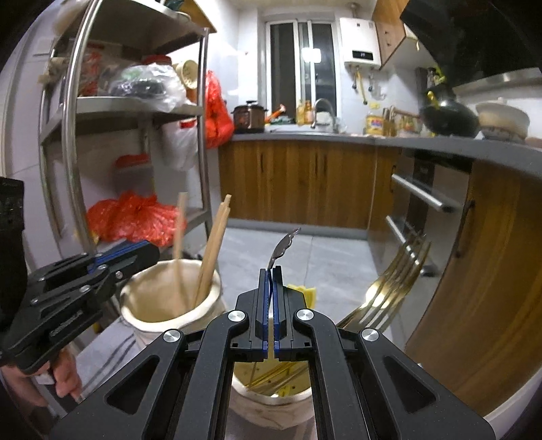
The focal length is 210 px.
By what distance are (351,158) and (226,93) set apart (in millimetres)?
1213

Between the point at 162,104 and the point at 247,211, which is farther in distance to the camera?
the point at 247,211

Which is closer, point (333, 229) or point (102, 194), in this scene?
point (102, 194)

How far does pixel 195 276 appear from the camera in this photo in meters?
0.166

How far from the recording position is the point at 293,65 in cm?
172.4

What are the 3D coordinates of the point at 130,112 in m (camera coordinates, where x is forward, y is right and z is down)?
(0.414, -0.388, -0.308)

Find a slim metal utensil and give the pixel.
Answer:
[283, 245]

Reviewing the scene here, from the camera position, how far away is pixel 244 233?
1732 mm

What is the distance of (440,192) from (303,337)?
653 millimetres

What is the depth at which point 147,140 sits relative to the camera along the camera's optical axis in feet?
2.677

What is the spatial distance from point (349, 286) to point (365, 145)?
37.58 inches

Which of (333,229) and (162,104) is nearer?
(162,104)

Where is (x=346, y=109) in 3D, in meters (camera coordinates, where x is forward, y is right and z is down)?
(1.676, 0.707, -1.086)

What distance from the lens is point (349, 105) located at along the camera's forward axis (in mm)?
1652

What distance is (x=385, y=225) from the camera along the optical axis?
1.060 metres

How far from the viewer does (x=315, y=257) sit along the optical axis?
4.516 ft

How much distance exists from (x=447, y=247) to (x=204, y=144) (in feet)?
2.983

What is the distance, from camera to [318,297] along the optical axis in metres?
1.011
